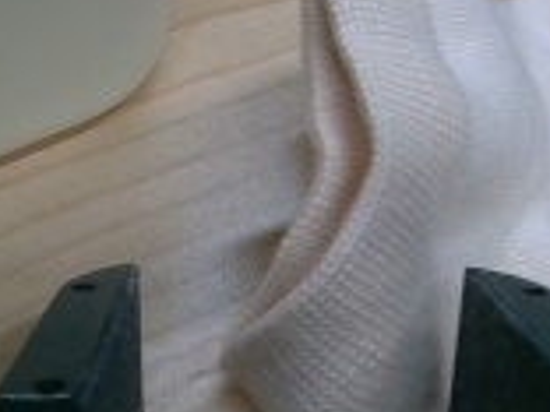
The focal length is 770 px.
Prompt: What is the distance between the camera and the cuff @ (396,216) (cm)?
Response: 10.0

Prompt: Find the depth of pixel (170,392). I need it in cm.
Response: 10.9

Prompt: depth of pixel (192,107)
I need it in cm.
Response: 13.9

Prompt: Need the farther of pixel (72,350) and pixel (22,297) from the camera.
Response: pixel (22,297)

